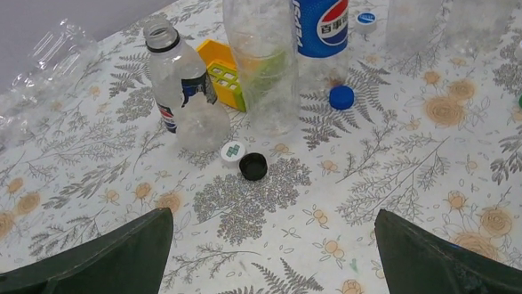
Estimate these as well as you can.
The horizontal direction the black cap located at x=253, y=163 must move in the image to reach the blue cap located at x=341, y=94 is right.
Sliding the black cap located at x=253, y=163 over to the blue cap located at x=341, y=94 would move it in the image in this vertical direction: up.
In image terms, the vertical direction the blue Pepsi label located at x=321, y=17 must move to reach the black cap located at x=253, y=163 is down.
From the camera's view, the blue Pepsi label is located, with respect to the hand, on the right.
